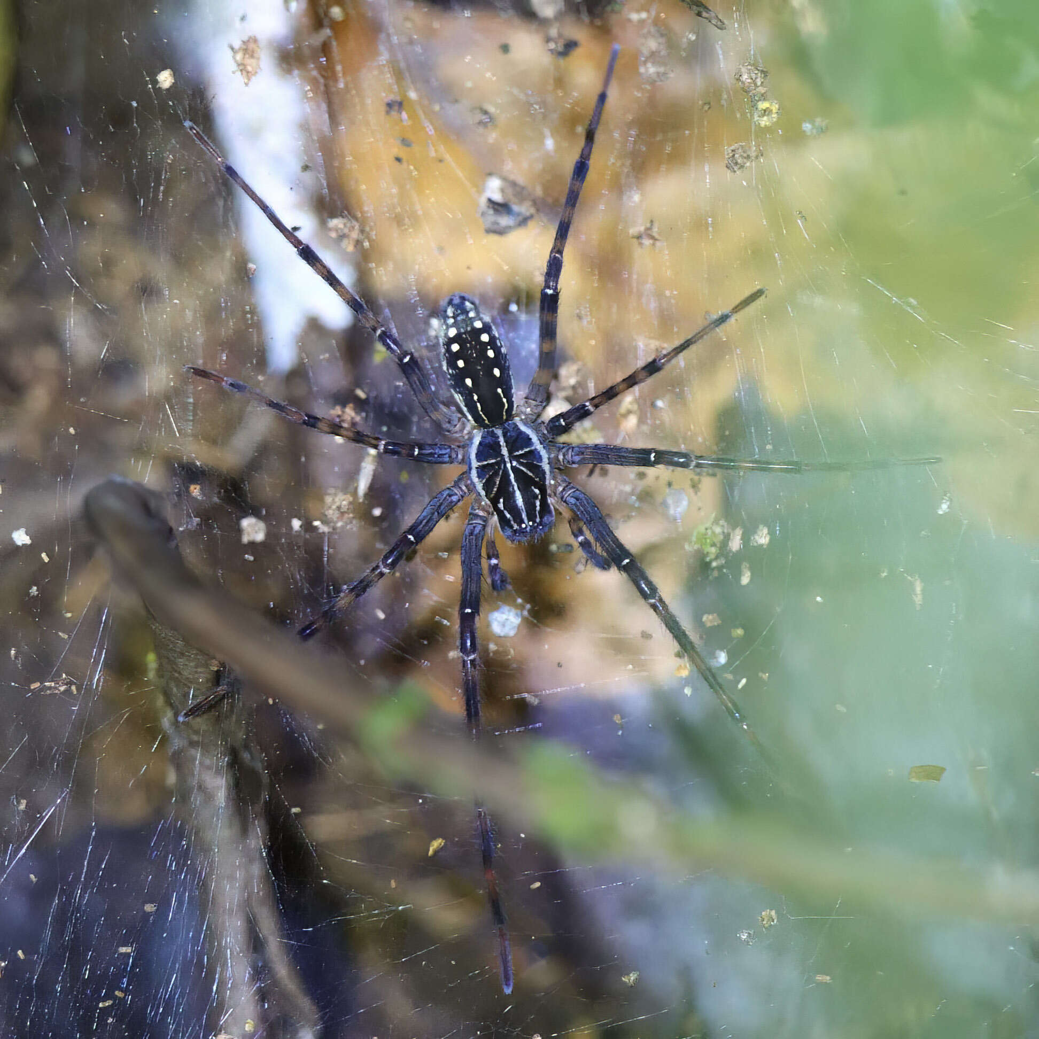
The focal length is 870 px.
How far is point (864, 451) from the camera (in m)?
0.054
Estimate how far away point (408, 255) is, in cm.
5.4
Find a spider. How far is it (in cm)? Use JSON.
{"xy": [512, 459], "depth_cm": 5.0}
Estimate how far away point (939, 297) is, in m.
0.054
